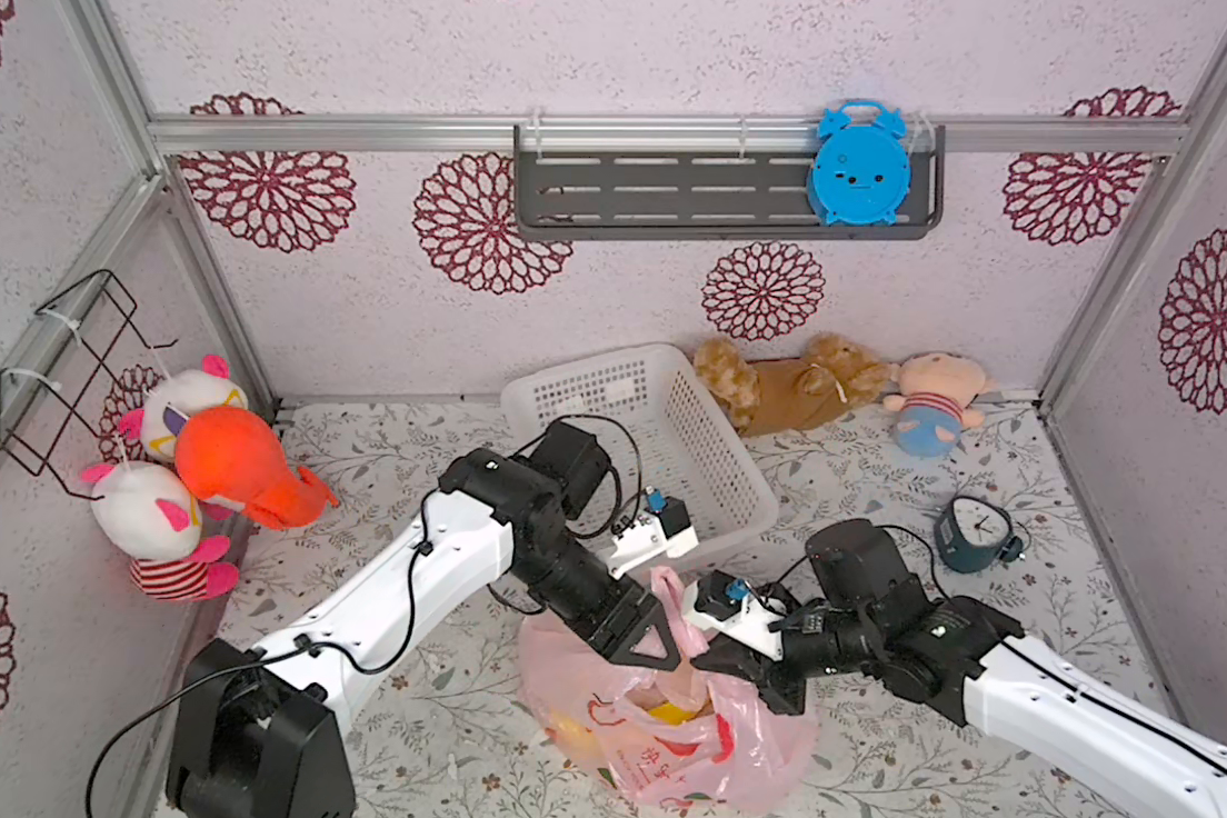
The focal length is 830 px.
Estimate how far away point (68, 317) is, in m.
0.794
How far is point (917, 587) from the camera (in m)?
0.637
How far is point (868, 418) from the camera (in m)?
1.214
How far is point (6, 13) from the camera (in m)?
0.748
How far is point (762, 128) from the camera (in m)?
0.941
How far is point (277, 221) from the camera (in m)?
1.050
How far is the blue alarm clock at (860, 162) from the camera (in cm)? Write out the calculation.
True span: about 10.9 cm
Edges: (810, 162), (909, 162)
Span in pixels = 909 - 810 = 99 px
Depth = focal length * true span / span in pixels = 830 * 10.9 / 99 = 91.4 cm
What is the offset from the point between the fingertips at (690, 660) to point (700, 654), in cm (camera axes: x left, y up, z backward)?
-0.7, 1.1, 2.1
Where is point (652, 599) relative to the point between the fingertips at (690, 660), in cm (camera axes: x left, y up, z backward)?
3.8, 6.8, 7.5
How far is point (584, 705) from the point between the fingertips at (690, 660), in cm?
11.1
